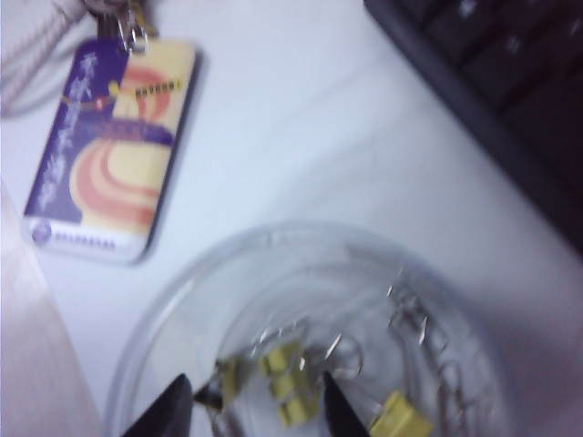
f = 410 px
Which one's further back, pixel (19,56) or the clips at (290,387)?
pixel (19,56)
please estimate depth for the box at (183,291)
In centimeters, please.
17.9
how far away is pixel (392,330) from the camera in this shot
In centimeters, please.
15.6
Estimate the true distance between the box at (183,291) and the clips at (290,387). In centimeters, please.
6.2
Give me the depth of pixel (152,235). In centimeters, please.
18.8
